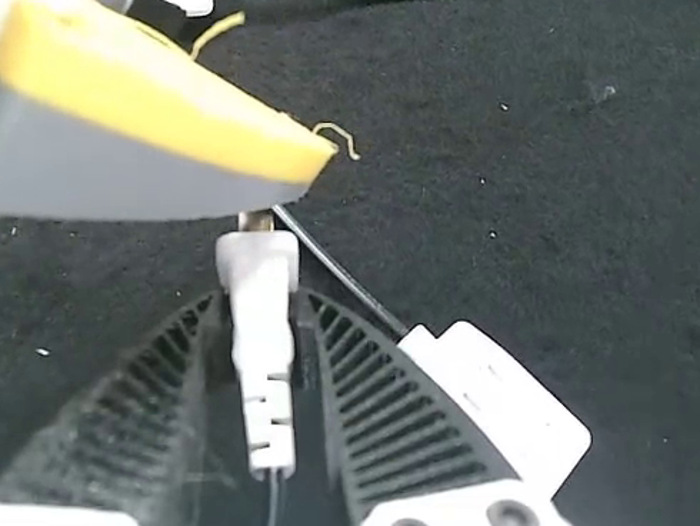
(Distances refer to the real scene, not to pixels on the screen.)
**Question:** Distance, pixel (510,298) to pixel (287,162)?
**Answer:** Close to 0.14 m.

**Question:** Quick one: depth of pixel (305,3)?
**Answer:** Roughly 0.27 m from the viewpoint.

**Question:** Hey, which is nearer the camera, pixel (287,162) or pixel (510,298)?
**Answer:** Looks like pixel (287,162).

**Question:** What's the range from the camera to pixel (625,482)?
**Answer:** Roughly 0.21 m.

